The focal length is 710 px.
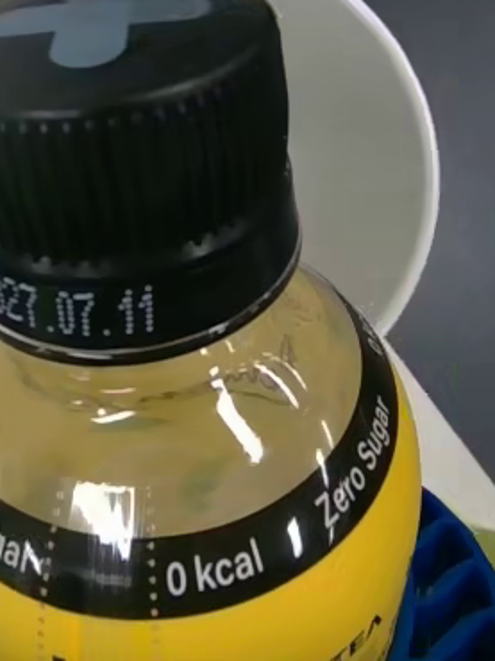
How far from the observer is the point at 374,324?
27.2 cm

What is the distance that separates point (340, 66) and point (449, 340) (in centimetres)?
96.4

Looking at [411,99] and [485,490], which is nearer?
[411,99]

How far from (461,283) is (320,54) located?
0.974m

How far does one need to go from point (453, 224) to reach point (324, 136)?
941mm

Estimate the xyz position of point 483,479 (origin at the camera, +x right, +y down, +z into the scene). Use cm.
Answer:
(15.8, 9.9, 49.7)

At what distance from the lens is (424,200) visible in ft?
0.903

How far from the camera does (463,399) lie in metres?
1.213

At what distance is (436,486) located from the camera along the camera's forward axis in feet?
1.606

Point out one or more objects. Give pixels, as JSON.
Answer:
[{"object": "cap", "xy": [102, 159]}]

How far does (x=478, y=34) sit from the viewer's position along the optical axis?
4.190ft

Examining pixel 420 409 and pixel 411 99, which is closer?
pixel 411 99

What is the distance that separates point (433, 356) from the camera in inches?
47.88

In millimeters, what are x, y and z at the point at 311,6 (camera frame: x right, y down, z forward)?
(28, -141, 294)

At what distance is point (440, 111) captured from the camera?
1265mm

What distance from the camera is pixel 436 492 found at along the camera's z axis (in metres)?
0.489

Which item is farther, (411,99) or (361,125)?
(361,125)

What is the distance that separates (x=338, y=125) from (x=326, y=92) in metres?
0.018
